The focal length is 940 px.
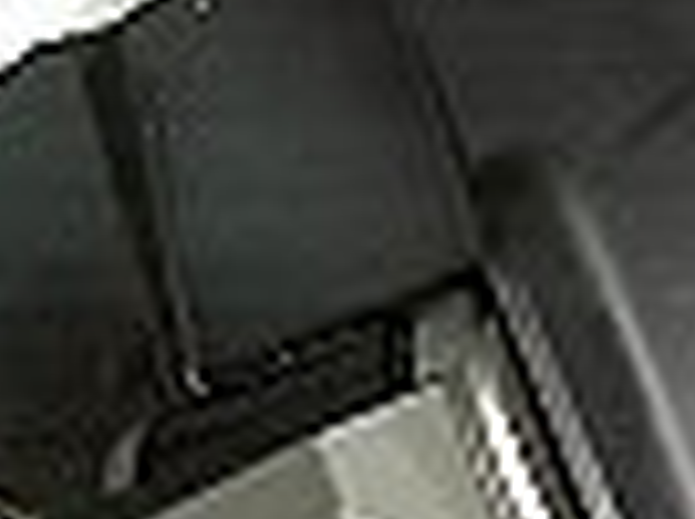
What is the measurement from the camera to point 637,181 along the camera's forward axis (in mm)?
391

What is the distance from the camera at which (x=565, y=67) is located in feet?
1.331

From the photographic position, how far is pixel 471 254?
1.342 feet

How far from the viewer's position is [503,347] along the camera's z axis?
0.363 metres

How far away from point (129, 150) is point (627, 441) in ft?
0.960

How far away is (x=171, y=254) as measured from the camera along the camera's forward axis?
0.490m

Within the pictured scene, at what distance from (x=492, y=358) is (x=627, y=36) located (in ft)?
0.485

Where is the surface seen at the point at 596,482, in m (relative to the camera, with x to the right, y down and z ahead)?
(0.093, 0.084, 0.359)

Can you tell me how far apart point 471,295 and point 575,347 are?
0.055 meters

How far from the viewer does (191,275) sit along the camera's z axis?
19.02 inches

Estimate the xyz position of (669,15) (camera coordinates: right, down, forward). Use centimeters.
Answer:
(12.7, -9.7, 39.4)

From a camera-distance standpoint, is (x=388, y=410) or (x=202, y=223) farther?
(x=202, y=223)

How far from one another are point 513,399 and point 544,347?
27mm

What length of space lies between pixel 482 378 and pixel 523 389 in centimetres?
3.0

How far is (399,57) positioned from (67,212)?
21.0cm

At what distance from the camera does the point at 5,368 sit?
530 millimetres

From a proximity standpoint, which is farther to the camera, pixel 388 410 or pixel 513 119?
pixel 513 119

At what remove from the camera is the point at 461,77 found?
422mm

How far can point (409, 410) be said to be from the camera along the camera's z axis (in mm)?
300

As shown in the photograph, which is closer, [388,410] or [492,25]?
[388,410]

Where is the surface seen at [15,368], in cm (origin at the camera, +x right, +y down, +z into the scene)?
(-19.3, 6.3, 52.7)
